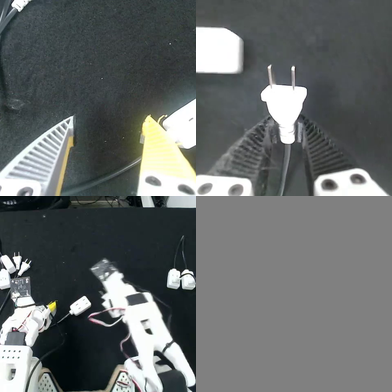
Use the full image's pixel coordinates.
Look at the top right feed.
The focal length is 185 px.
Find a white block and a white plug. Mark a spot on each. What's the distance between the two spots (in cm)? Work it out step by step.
White block: pixel (204, 49), depth ≈ 13.0 cm
White plug: pixel (284, 101), depth ≈ 11.4 cm
Gap in the image plane ≈ 6.7 cm
Depth gap = 13.0 − 11.4 = 1.6 cm
Distance = √(gap in the image plane² + depth gap²) = √(6.7² + 1.6²) = 6.9 cm
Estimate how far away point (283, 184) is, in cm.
17.0
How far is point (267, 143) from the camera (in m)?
0.100
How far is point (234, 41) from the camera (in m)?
0.133
